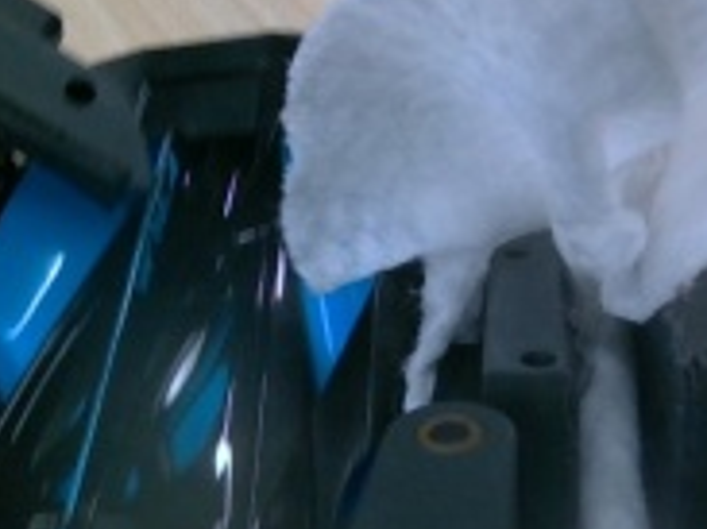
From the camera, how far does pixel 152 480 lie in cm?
8.2

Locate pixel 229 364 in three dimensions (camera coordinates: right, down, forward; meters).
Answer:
(-0.012, 0.010, 0.088)

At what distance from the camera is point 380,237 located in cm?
8.1

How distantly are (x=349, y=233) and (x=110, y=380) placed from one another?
0.033 metres

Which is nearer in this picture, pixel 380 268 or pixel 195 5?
pixel 380 268

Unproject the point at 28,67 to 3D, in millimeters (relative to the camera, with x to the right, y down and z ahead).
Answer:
(-33, -21, 95)

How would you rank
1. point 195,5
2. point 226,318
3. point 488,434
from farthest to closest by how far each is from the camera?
point 195,5
point 226,318
point 488,434

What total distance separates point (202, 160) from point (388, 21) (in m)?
0.041

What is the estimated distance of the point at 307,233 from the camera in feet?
0.273

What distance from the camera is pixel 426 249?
81 millimetres

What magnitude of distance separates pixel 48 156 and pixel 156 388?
0.030 m

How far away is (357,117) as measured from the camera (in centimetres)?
7.6

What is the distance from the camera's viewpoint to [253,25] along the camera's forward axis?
158 millimetres

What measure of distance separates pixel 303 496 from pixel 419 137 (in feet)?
0.110

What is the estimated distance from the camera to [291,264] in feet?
0.281

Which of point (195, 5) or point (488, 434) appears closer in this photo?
point (488, 434)

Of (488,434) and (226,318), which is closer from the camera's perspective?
(488,434)

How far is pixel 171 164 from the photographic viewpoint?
4.22 inches

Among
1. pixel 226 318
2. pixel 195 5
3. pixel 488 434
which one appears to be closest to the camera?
pixel 488 434

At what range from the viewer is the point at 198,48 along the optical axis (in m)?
0.114

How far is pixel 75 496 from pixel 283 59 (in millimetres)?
54

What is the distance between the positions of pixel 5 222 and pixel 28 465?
1.35 inches

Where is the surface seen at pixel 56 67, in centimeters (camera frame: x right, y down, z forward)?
(-3.1, -2.1, 9.6)
